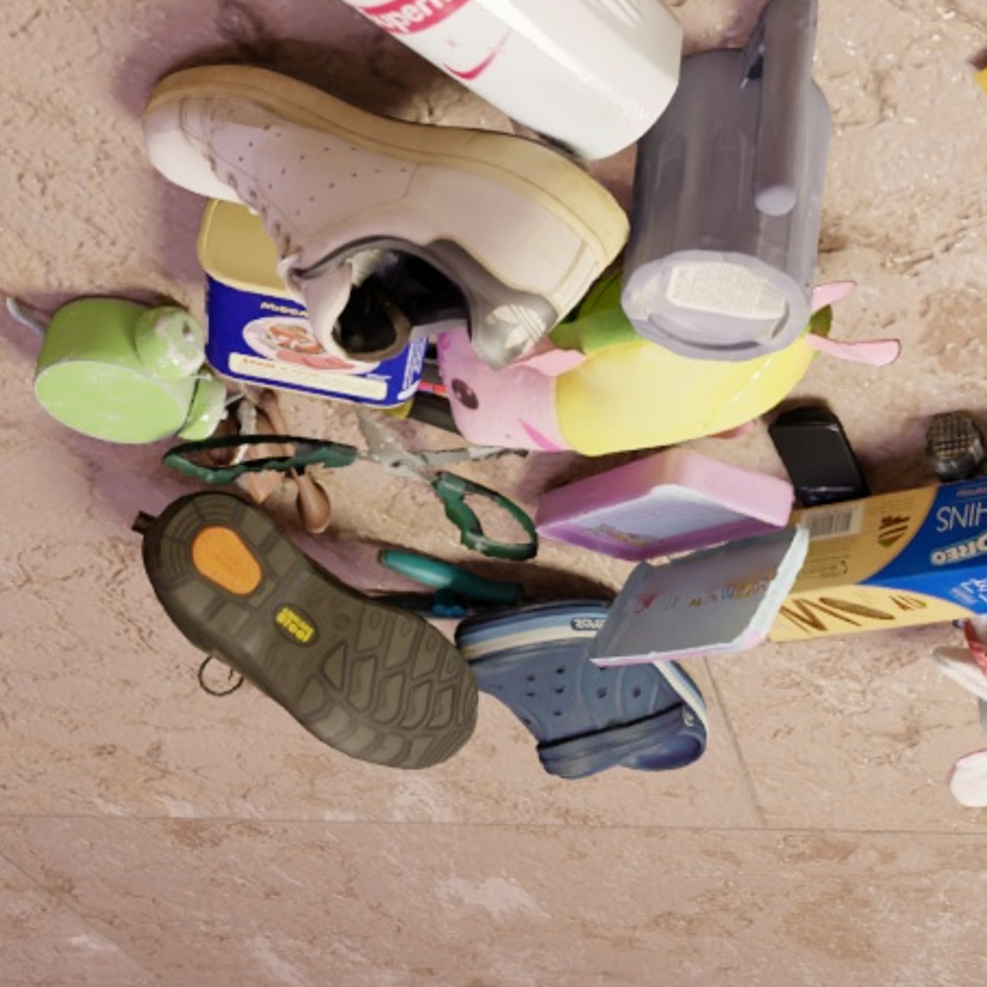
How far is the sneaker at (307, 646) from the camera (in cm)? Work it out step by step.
Edges: (136, 521), (466, 742)
Real size across the view ~ 23.9 cm
Size in pixels = sqrt((466 - 136)**2 + (742 - 521)**2) = 397 px
Focal length ~ 1990 px
Depth = focal length * real size / size in pixels = 1990 * 23.9 / 397 = 119.8 cm
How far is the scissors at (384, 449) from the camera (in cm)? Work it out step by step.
Edges: (165, 451), (538, 548)
Real size across the view ~ 21.1 cm
Size in pixels = sqrt((538 - 165)**2 + (548 - 451)**2) = 385 px
Depth = focal length * real size / size in pixels = 1990 * 21.1 / 385 = 109.1 cm
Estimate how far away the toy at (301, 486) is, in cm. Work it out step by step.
Edges: (230, 383), (309, 534)
Real size across the view ~ 9.6 cm
Size in pixels = sqrt((309 - 230)**2 + (534 - 383)**2) = 170 px
Depth = focal length * real size / size in pixels = 1990 * 9.6 / 170 = 112.4 cm
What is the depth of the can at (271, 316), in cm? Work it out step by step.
Edges: (196, 240), (413, 397)
Real size across the view ~ 13.0 cm
Size in pixels = sqrt((413 - 196)**2 + (397 - 240)**2) = 268 px
Depth = focal length * real size / size in pixels = 1990 * 13.0 / 268 = 96.5 cm
